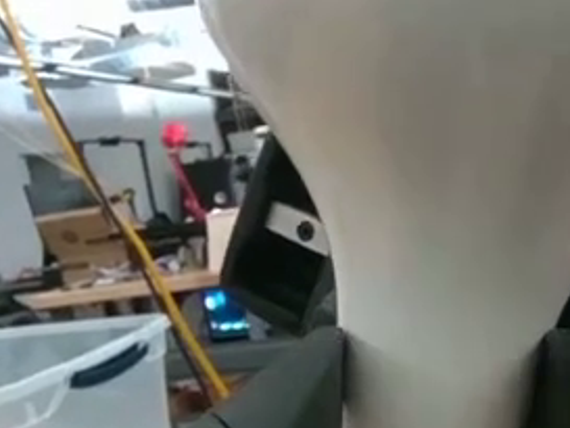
> Estimate how far point (305, 362) lies from point (464, 186) in the physical scene. A rough figure will do. Tell me briefly.
In the real scene, point (464, 186) and point (305, 362) are separated by 3 cm, point to point.
> what is distance between point (426, 297) and point (458, 153)
A rough figure will do. Tell me briefly.
The direct distance between point (426, 297) and point (458, 153) works out to 2 cm.
> How much distance separates the camera from point (305, 362)? A rough figure will do. Tell me briefly.
The estimated depth of point (305, 362) from the camera is 9 cm.
